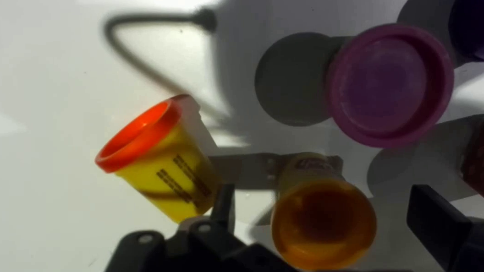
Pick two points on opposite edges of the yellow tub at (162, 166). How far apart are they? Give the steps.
True size ≈ 6.3 cm
Edges: (137, 116), (175, 222)
Size in pixels = √((175 - 137)² + (222 - 116)²) = 113 px
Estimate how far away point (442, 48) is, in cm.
13.1
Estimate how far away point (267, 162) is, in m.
0.212
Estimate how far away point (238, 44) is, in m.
0.185
